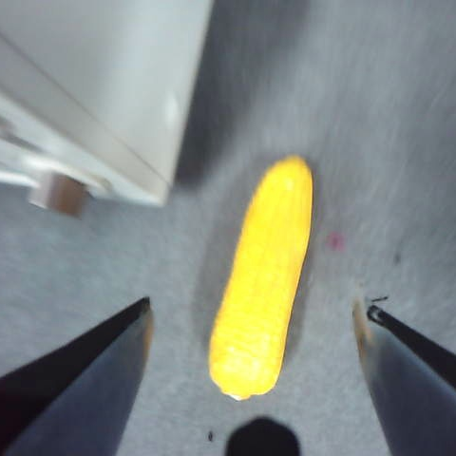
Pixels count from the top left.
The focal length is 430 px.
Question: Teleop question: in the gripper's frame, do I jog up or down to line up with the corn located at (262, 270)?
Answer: Down.

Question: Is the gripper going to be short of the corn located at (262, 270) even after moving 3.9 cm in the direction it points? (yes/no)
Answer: Yes.

